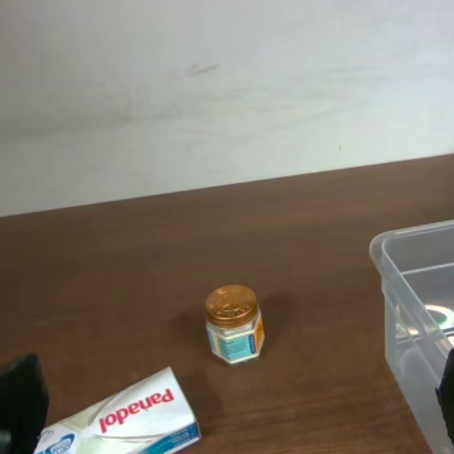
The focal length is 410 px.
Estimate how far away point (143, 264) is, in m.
0.474
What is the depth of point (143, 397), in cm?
27.0
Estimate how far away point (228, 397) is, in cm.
29.7
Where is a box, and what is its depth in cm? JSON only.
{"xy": [140, 421], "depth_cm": 25.9}
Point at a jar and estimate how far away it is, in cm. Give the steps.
Location: (236, 334)
Edges: (227, 285), (240, 362)
Size in the image = sqrt((240 - 227)^2 + (362 - 285)^2) = 78 px
Real size ≈ 6.1 cm
Distance from the camera = focal length * real size / size in the image = 410 * 6.1 / 78 = 32.1 cm
